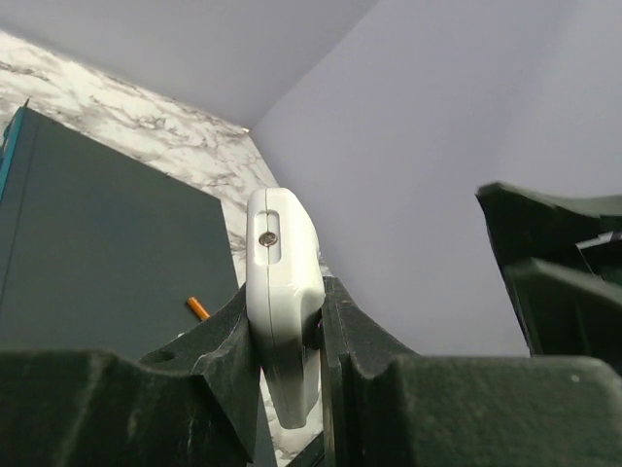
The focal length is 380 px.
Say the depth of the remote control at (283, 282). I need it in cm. 9.7 centimetres.
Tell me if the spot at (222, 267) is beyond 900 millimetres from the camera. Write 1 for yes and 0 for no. 0
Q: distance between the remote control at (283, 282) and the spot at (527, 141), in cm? 80.9 centimetres.
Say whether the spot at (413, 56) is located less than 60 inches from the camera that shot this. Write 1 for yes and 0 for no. 1
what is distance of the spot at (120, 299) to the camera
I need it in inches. 15.1 inches.
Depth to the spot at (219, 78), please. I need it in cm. 85.5 centimetres.
